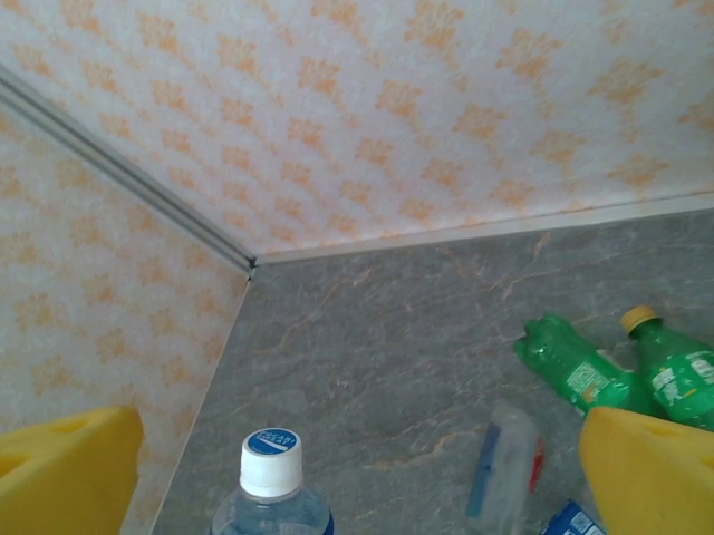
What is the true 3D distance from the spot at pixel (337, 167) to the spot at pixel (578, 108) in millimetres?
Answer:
It comes to 312 mm.
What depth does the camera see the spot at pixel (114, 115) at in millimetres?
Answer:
638 mm or so.
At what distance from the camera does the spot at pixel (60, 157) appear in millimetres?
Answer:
Roughly 669 mm.
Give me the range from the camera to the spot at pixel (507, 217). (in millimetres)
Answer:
616 mm or so.
